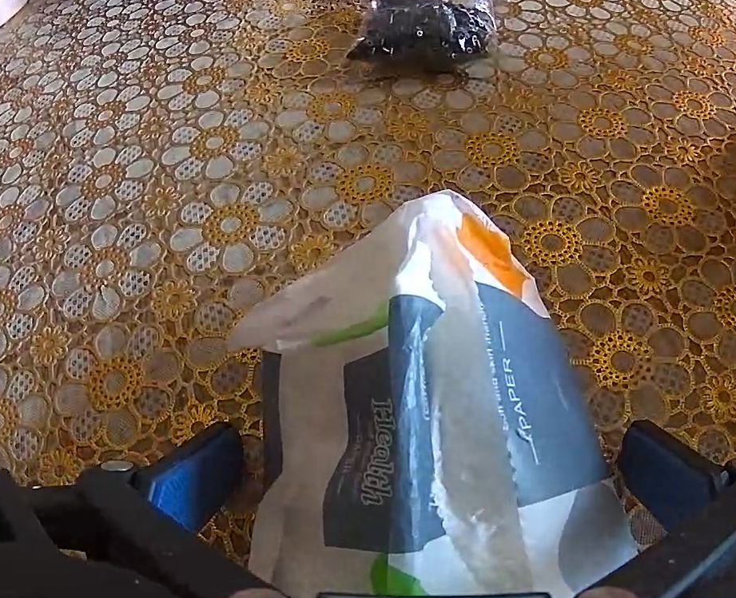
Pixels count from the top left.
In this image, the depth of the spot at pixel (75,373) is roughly 17 centimeters.
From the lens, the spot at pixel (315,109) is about 23 centimeters away.
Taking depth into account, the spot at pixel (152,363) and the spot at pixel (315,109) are 12 centimeters apart.
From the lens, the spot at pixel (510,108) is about 22 centimeters away.
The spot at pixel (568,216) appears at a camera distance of 19 centimeters.
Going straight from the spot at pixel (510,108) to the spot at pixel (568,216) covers 6 centimeters.
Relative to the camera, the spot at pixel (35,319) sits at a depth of 19 centimeters.
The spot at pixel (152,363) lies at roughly 17 centimeters from the camera.
